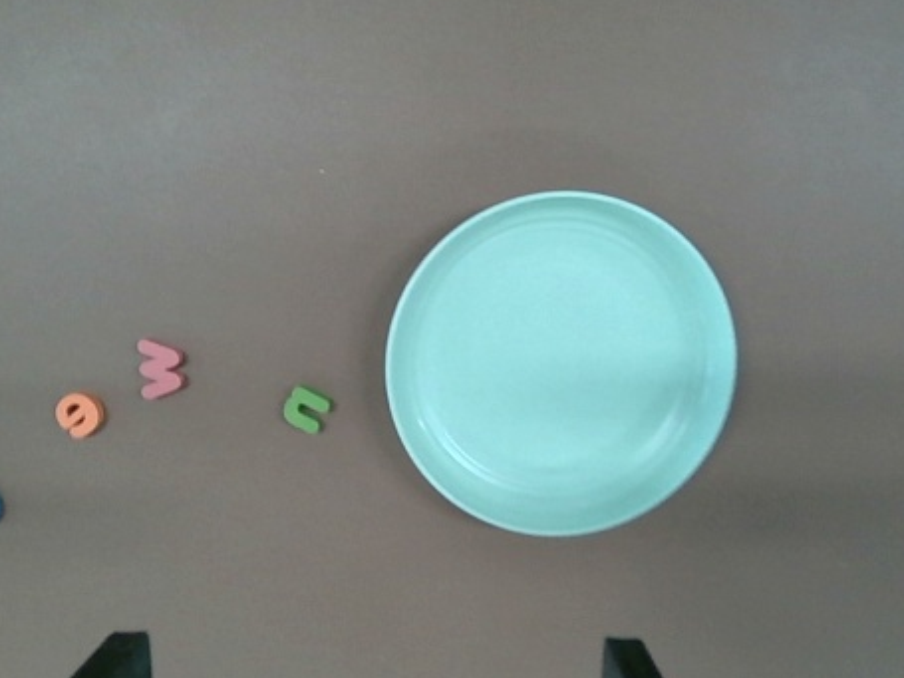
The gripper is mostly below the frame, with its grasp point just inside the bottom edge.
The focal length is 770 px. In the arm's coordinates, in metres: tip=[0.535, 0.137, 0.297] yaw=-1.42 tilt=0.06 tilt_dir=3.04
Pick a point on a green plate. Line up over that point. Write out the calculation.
Green plate: pixel (561, 362)
Where the gripper would land: (418, 388)
Gap right in the picture ≈ 0.084 m
Gap up in the picture ≈ 0.014 m
Picture right, in the arm's axes = (cos(yaw), sin(yaw)) = (cos(-1.42), sin(-1.42)) = (0.150, -0.989)
Picture up, in the arm's axes = (-sin(yaw), cos(yaw)) = (0.989, 0.150)
Move = gap right × picture right + gap up × picture up = 0.084 × (0.150, -0.989) + 0.014 × (0.989, 0.150) = (0.026, -0.081) m
New position = tip + move = (0.535, 0.137) + (0.026, -0.081) = (0.561, 0.056) m
Distance to move = √(0.026² + (-0.081)²) = 0.085 m
Lined up before the move (within 0.02 m)? 0.085 ≥ 0.02, so no
